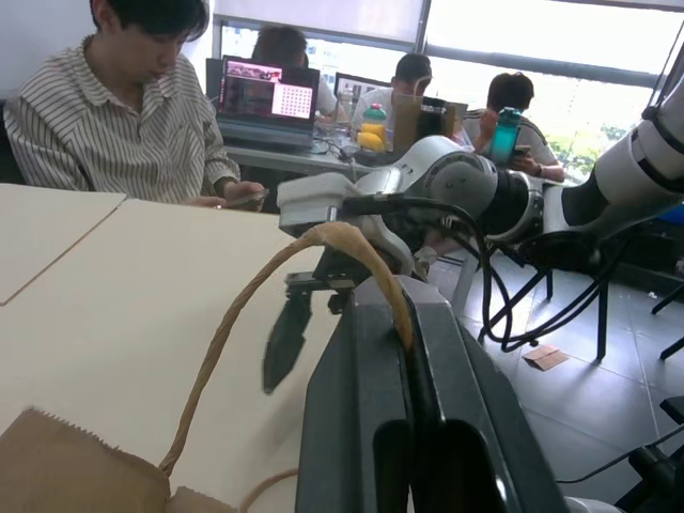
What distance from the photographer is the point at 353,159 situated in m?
1.312

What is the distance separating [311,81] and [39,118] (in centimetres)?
84.7

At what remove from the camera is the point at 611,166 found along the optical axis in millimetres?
326

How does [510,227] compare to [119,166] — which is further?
[119,166]

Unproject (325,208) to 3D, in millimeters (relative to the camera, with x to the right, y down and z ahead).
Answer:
(-10, -32, 273)

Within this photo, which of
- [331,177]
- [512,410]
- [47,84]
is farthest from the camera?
[47,84]

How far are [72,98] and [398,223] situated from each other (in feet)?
2.767

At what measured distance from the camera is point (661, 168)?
293 millimetres

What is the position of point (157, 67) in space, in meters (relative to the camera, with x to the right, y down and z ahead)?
(-0.378, -0.393, 0.863)

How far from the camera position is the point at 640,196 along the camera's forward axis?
31.2 cm

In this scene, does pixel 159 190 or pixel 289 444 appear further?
pixel 159 190

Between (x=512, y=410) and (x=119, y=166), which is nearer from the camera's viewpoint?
(x=512, y=410)

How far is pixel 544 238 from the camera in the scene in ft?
1.154

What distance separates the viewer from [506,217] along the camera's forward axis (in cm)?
35.1

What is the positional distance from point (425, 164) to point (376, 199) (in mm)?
67

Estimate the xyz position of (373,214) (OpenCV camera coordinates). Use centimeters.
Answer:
(2.1, -2.9, 27.5)

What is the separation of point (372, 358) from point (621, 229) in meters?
0.354

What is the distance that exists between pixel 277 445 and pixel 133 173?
822 millimetres

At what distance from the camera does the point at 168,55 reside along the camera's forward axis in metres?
0.851

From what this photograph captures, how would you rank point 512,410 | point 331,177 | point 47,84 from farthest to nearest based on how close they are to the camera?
point 47,84 → point 331,177 → point 512,410

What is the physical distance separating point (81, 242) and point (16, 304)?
0.509 ft

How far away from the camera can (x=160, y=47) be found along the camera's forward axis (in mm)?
834

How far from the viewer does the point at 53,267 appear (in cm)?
47.6
